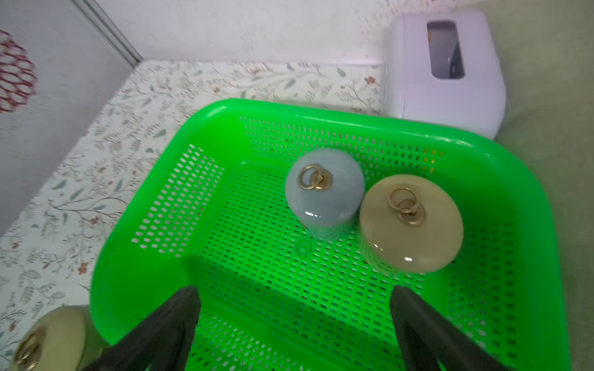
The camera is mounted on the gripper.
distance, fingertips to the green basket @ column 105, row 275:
0.227 m.
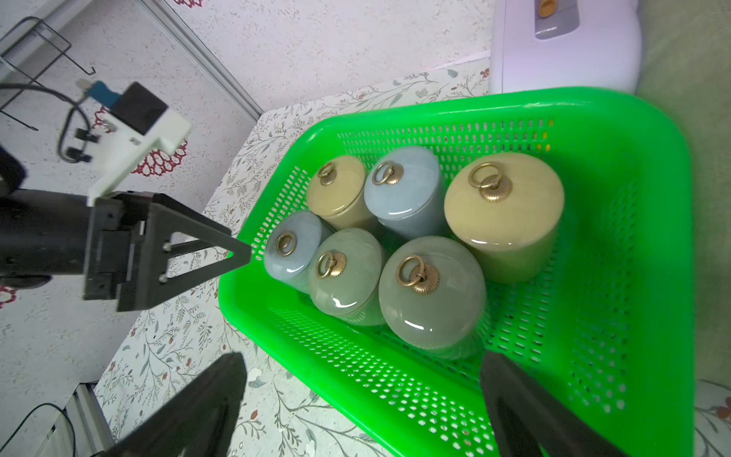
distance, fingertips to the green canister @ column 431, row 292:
0.095 m.
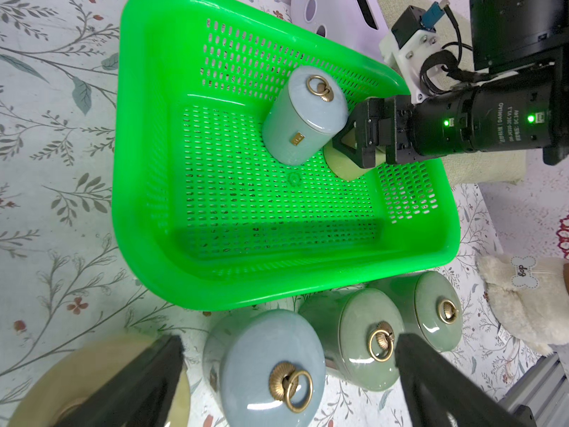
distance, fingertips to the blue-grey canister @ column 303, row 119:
0.211 m.
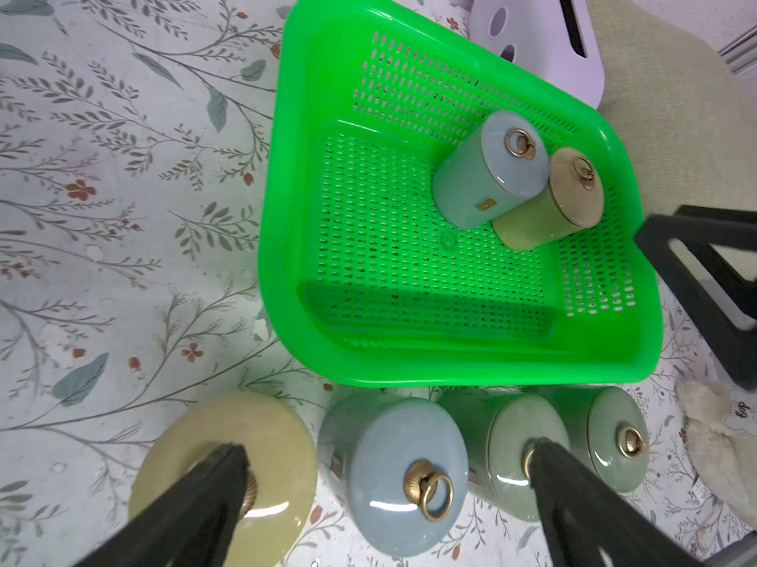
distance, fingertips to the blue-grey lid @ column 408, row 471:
0.095 m.
